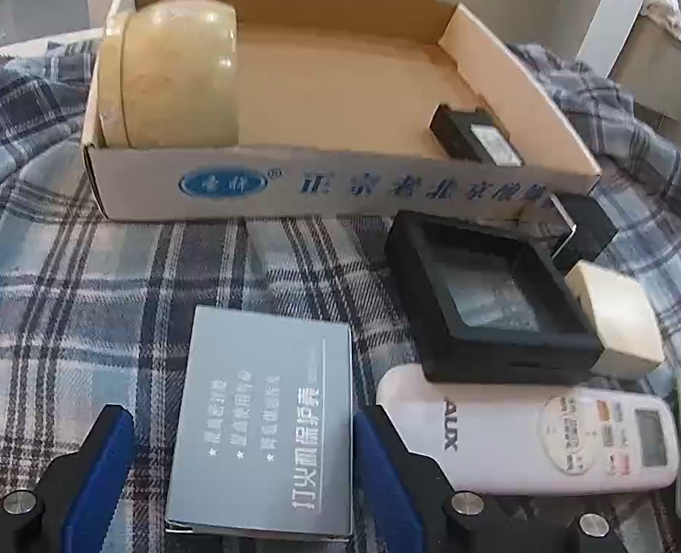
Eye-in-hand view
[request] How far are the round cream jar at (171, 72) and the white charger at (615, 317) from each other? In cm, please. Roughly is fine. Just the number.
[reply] 19
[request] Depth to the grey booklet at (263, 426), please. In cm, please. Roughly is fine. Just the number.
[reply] 11
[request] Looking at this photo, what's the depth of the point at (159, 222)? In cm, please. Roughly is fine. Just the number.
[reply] 16
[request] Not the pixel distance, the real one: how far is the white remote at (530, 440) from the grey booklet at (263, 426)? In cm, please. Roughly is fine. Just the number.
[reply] 9
